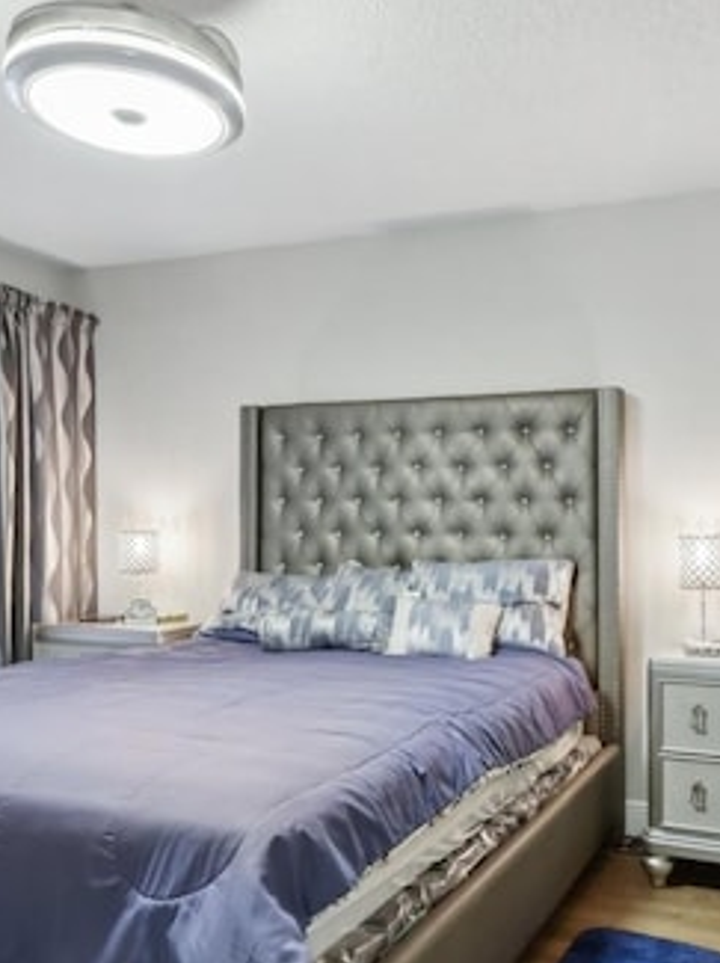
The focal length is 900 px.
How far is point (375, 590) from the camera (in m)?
3.352
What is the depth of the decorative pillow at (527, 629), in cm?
310.7
